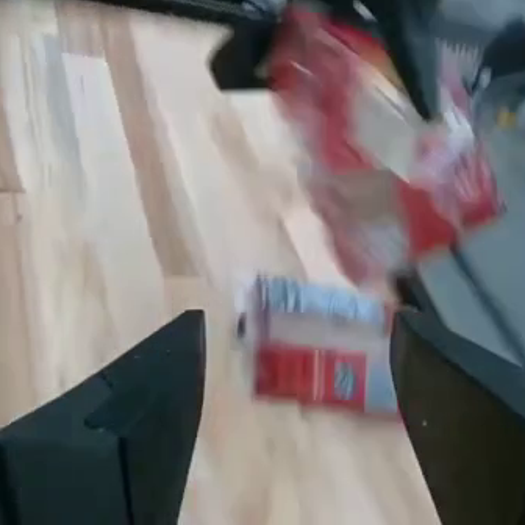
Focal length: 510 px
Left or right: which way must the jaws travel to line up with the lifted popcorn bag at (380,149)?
right
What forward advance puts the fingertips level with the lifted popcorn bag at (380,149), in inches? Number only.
5.9
